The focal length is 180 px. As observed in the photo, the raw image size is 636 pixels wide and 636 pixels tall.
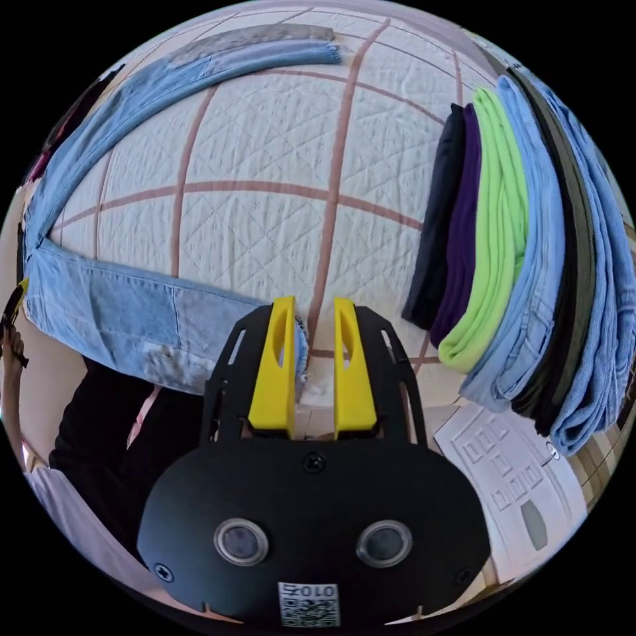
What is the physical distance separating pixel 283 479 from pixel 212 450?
0.080 feet

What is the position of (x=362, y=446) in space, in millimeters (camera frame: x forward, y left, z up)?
(49, -13, -37)

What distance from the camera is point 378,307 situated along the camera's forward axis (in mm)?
222

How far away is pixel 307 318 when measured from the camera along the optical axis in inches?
8.60

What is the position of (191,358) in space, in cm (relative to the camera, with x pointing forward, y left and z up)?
(22.6, 18.3, -4.6)

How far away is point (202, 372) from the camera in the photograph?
0.235 metres

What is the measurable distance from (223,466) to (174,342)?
246 millimetres

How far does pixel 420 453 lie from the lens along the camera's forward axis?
0.045 metres

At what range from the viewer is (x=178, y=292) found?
0.186 meters

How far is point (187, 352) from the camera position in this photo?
222 mm

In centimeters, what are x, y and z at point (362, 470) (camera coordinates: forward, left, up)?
(4.3, -1.2, -4.2)

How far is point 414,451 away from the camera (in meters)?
0.046

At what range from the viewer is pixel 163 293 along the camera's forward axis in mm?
183

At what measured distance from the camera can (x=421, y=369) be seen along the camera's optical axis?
0.276 m

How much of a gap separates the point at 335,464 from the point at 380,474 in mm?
14
